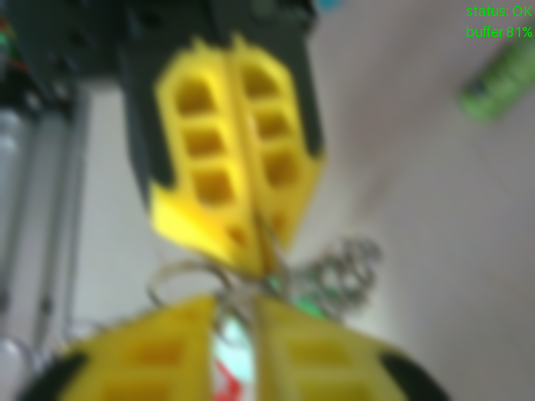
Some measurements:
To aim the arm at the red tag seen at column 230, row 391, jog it 2 mm to the left and 168 mm down.
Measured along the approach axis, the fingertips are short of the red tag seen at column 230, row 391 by 91 mm.
